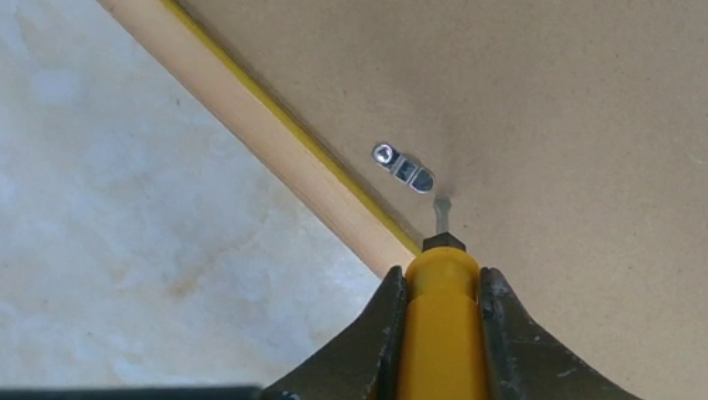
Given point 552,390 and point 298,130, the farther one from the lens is point 298,130.
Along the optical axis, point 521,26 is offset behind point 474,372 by 93 mm.
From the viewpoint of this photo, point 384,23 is 202 mm away.
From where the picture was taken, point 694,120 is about 189 mm away.
